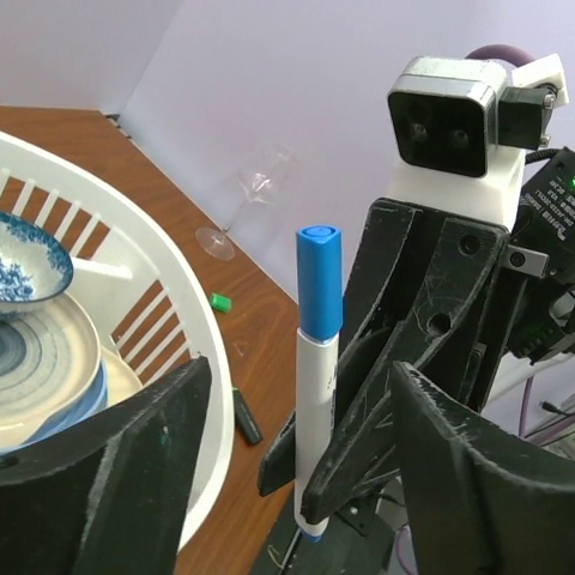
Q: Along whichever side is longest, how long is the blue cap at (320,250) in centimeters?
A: 3 cm
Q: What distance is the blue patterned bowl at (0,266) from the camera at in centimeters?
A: 43 cm
